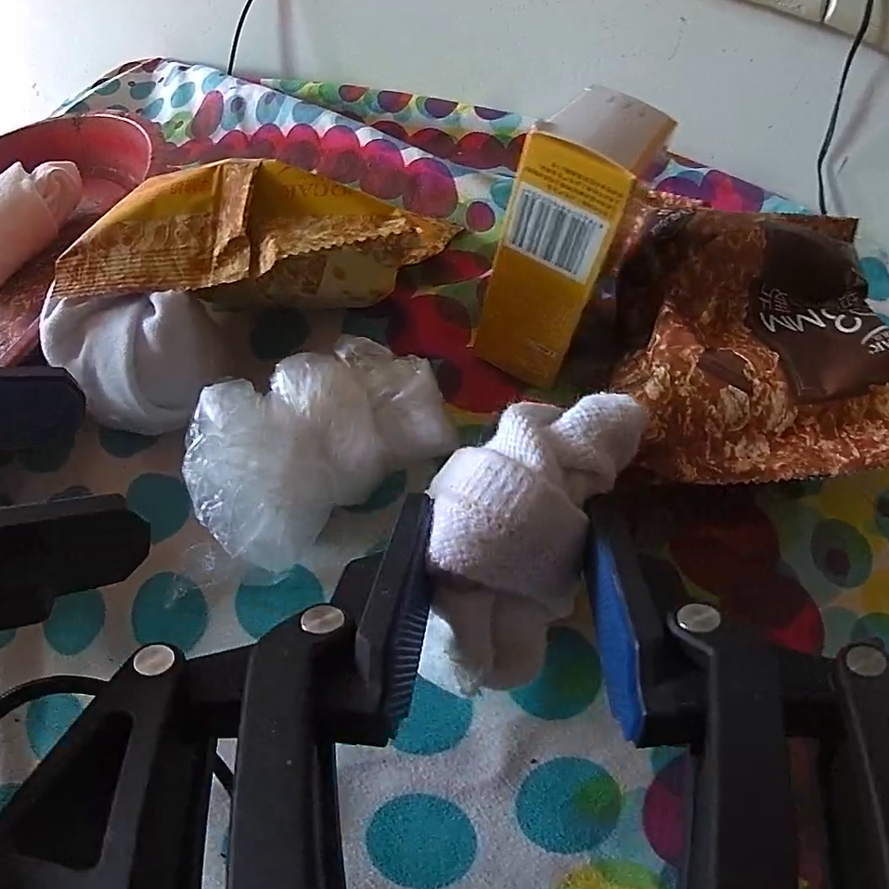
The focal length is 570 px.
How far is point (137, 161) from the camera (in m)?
0.263
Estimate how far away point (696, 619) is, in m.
0.077
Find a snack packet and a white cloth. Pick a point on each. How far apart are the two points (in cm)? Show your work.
Snack packet: at (241, 231), depth ≈ 14.1 cm
White cloth: at (509, 524), depth ≈ 10.0 cm
Difference in the image plane ≈ 9.9 cm
Depth difference = 14.1 - 10.0 = 4.1 cm
Total distance = √(difference in the image plane² + depth difference²) = √(9.9² + 4.1²) = 10.7 cm
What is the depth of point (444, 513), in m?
0.105
